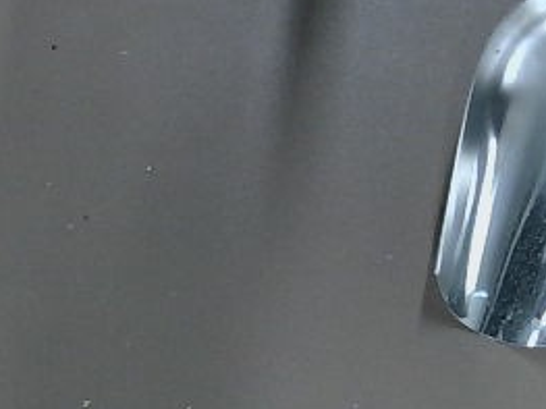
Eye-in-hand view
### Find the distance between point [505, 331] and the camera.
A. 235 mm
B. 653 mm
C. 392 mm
C. 392 mm

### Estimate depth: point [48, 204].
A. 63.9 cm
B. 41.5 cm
B. 41.5 cm

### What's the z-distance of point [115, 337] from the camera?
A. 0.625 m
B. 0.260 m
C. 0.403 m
C. 0.403 m

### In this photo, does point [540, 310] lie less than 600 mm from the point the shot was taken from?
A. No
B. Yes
B. Yes

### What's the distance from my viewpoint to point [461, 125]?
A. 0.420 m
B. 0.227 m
A. 0.420 m

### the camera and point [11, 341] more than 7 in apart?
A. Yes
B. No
A. Yes

